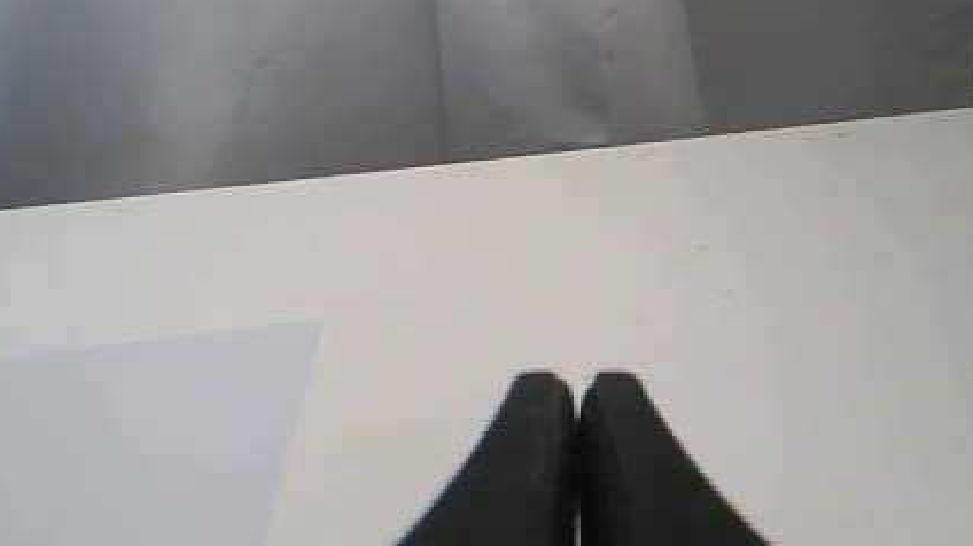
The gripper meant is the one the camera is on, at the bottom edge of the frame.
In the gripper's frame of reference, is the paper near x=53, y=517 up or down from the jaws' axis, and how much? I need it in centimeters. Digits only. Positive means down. 20.3
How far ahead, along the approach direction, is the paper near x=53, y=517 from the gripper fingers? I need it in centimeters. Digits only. 28.7
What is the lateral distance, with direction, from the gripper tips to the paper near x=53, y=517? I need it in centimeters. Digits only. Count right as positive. -20.1
